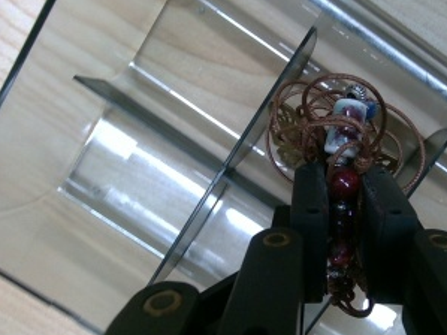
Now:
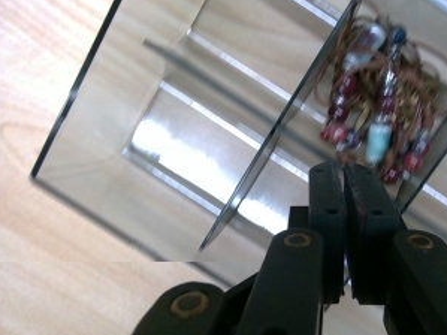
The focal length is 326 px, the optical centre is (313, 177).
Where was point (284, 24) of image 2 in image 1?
[237, 58]
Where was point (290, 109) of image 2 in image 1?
[242, 146]
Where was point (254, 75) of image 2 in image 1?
[204, 111]
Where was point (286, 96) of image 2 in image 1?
[238, 134]
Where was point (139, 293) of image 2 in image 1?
out of view
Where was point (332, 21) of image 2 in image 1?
[287, 56]
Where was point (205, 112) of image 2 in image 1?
[150, 149]
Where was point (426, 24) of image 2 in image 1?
[387, 64]
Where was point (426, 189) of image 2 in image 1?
hidden
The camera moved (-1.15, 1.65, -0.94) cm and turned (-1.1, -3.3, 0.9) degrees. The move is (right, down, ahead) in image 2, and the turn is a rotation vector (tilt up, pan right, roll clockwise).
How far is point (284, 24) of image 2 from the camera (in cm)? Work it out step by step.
Match in image 1: (237, 58)
Lens distortion: small
With the camera's turn undone = (237, 58) rotated by (1.1, 3.3, -0.9) degrees = (254, 53)
Shift in x = 254 - 284 = -30 px
Pixels from centre = 254 - 313 = -59 px
Depth = (focal length × move right - pixels from centre × move ahead) / shift = (326 × (-1.15) - (-59) × (-0.94)) / (-30) = (-374.9 - 55.46) / (-30) = -430.36 / (-30) = 14.3 cm
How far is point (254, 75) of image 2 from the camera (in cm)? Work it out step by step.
Match in image 1: (204, 111)
Lens distortion: small
With the camera's turn undone = (204, 111) rotated by (1.1, 3.3, -0.9) degrees = (223, 107)
Shift in y = 107 - 75 = 32 px
Pixels from centre = 107 - 177 = -70 px
Depth = (focal length × move down - pixels from centre × move ahead) / shift = (326 × 1.65 - (-70) × (-0.94)) / 32 = (537.9 - 65.8) / 32 = 472.1 / 32 = 14.8 cm
